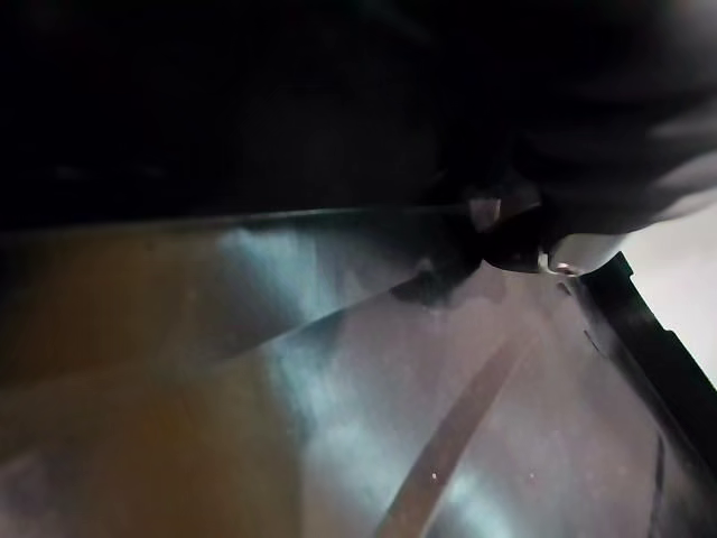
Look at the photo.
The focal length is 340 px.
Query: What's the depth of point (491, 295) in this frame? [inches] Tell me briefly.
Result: It's roughly 3.9 inches from the lens.
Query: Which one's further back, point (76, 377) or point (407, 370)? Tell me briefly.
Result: Point (407, 370) sits farther back.
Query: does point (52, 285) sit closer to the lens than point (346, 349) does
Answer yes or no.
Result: Yes
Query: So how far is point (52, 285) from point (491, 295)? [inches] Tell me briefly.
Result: It comes to 3.7 inches.
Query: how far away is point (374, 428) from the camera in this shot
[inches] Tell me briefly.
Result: It's roughly 2.6 inches from the lens.
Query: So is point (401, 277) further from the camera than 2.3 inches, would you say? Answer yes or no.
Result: Yes
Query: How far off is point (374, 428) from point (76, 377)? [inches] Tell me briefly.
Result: ~1.9 inches
